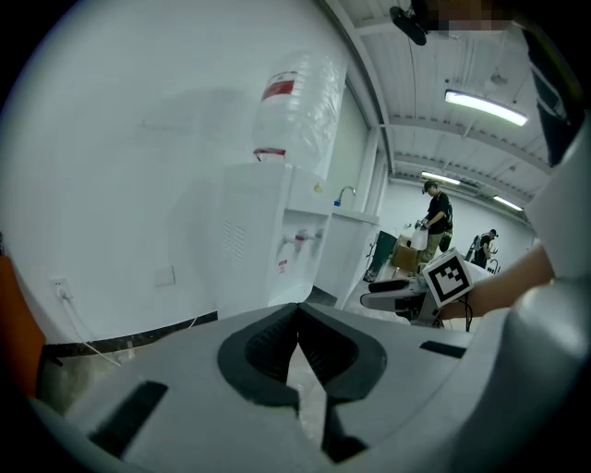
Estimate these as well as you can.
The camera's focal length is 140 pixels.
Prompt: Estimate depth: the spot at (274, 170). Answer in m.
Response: 0.279

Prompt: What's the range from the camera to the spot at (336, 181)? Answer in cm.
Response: 164.5

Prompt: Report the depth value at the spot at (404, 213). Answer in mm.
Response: 4097

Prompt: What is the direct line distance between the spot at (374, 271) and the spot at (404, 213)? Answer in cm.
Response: 378.7

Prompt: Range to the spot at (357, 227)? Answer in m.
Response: 0.809

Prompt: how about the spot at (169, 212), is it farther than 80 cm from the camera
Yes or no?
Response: no

